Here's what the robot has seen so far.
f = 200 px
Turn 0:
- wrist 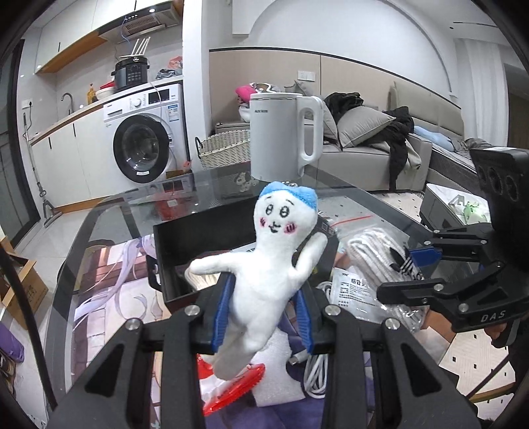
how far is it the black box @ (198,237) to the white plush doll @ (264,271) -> roughly 174 millimetres
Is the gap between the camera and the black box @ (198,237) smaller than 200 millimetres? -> no
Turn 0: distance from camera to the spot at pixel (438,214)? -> roughly 684 millimetres
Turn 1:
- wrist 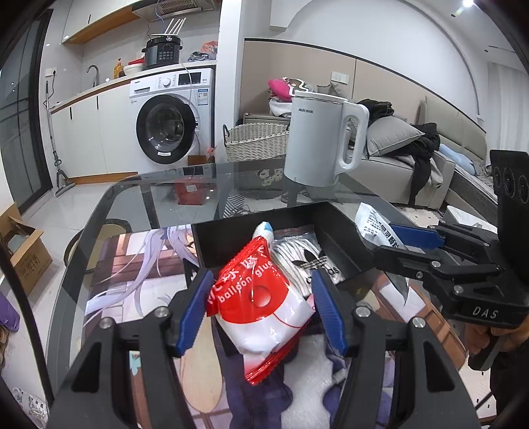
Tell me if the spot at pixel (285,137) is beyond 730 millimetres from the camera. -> yes
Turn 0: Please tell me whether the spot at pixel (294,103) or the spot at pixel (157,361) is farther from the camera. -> the spot at pixel (294,103)
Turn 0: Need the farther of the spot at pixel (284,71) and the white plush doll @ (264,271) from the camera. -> the spot at pixel (284,71)
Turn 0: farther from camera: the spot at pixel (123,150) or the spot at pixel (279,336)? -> the spot at pixel (123,150)
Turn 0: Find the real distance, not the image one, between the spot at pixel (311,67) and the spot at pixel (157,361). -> roughly 2175 millimetres
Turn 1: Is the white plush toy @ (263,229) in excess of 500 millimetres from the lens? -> no
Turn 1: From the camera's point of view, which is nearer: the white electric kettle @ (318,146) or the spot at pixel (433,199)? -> the white electric kettle @ (318,146)
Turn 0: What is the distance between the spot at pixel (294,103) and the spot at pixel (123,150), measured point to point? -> roughly 1293 millimetres
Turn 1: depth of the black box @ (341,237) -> roughly 245 millimetres
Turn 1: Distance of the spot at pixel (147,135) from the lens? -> roughly 1153 millimetres
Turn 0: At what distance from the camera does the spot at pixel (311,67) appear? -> roughly 1507 millimetres
